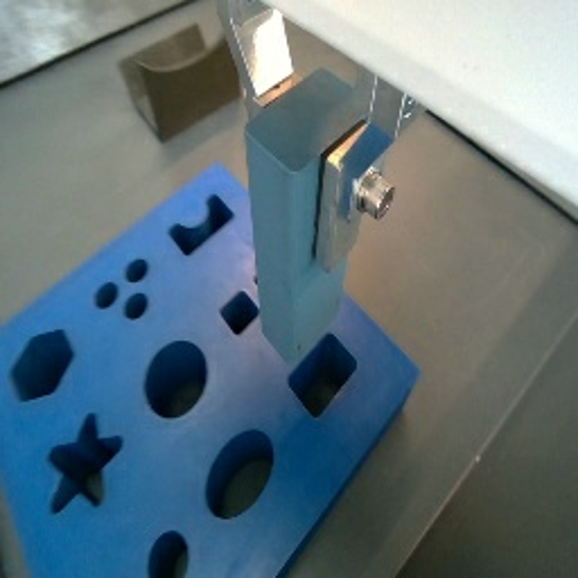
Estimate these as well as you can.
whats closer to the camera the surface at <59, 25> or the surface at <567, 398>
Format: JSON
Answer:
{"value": "surface at <567, 398>"}
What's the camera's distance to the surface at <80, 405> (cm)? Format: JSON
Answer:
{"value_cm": 23.1}
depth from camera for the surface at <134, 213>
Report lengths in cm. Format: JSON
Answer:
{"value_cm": 37.9}
